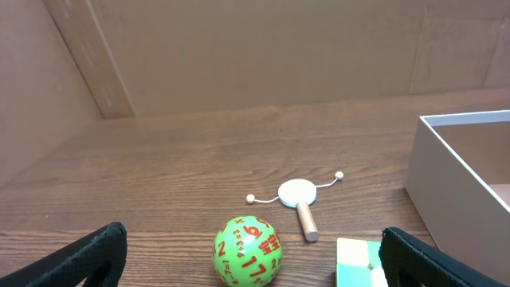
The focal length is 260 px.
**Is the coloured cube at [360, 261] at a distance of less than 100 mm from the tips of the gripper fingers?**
no

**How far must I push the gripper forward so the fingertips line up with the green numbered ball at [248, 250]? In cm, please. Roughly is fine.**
8 cm

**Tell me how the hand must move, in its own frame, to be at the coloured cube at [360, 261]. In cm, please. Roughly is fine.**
8 cm right, then 10 cm down, then 7 cm forward

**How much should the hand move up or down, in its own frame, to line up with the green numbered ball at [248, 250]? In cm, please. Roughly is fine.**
10 cm down

